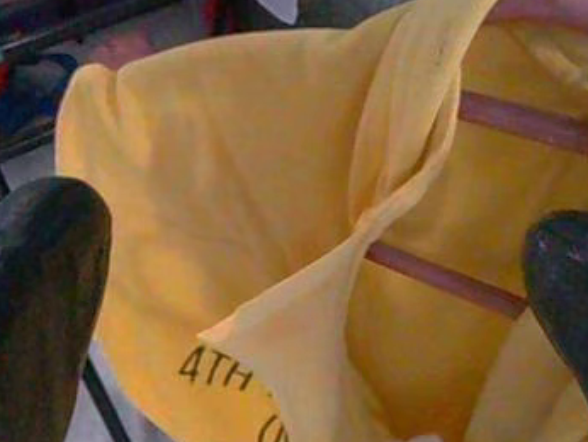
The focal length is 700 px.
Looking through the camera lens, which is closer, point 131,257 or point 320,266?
point 320,266

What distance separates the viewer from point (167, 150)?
0.244 metres

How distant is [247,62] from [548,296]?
0.489 feet

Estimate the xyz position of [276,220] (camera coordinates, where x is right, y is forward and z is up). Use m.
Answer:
(-0.006, 0.243, 0.000)

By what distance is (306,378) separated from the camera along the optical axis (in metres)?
0.206

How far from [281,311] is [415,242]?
5.5 centimetres

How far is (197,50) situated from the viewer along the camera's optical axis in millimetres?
231

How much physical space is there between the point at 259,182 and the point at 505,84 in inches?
3.49

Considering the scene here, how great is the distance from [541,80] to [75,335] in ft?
0.491

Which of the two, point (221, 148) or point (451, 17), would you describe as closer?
point (451, 17)

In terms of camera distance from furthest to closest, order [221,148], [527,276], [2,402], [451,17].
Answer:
[221,148] > [451,17] > [527,276] > [2,402]

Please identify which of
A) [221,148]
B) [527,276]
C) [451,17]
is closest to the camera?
[527,276]

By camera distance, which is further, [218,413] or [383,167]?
[218,413]

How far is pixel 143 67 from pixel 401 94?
0.102 m

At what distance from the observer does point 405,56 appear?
0.180 m

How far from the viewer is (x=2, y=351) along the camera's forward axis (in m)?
0.065

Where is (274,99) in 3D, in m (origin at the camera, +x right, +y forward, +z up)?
(-0.006, 0.224, 0.040)

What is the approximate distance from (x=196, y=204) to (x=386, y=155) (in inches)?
3.32

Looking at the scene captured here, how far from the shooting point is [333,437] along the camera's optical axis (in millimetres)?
221

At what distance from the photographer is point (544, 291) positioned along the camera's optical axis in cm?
10.0

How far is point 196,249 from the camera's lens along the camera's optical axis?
0.253 metres

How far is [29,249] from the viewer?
7.5 cm

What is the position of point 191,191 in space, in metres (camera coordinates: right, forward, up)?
(-0.037, 0.246, 0.011)
